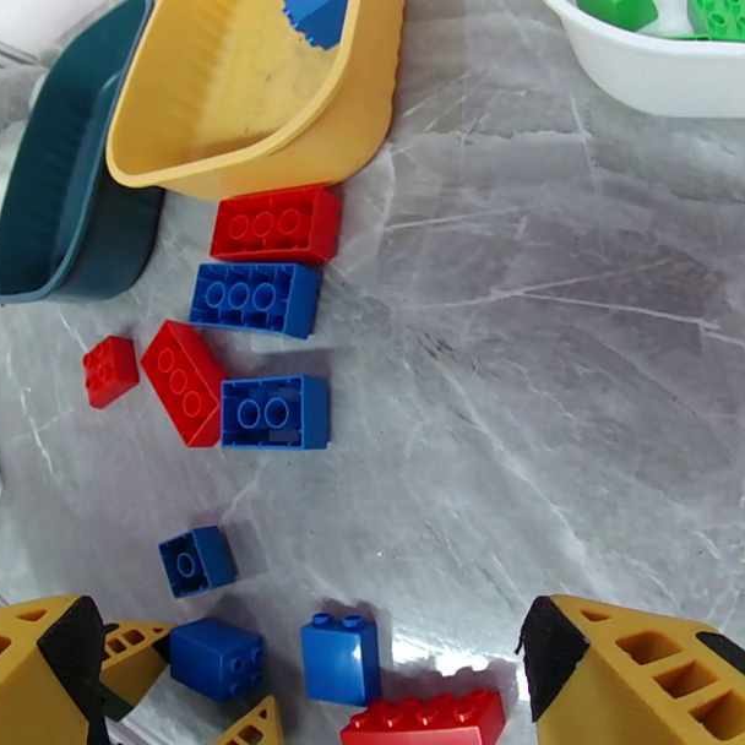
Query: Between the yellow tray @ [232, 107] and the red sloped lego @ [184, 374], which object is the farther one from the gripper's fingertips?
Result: The yellow tray.
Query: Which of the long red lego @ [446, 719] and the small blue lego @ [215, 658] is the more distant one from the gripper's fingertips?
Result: The small blue lego.
